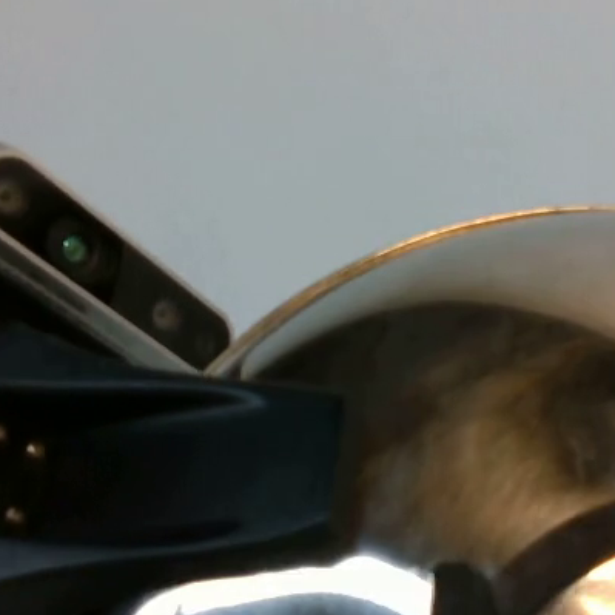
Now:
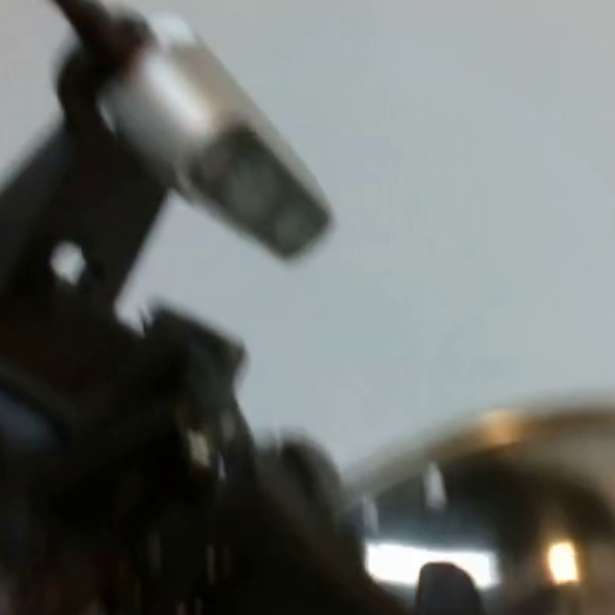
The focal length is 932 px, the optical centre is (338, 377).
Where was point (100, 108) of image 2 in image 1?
moved
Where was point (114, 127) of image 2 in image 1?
moved
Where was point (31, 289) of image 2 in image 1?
moved
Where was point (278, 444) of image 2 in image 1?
moved
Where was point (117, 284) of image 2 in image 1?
moved
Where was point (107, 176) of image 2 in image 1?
moved
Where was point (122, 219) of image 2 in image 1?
moved
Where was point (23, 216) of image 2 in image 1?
moved
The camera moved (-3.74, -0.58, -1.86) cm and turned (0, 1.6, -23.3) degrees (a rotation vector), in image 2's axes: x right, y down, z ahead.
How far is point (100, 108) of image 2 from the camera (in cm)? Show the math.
In image 1: it moved, so can't triangulate
Estimated depth ≈ 21.1 cm
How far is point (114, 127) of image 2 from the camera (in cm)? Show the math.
In image 1: it moved, so can't triangulate
Estimated depth ≈ 21.3 cm
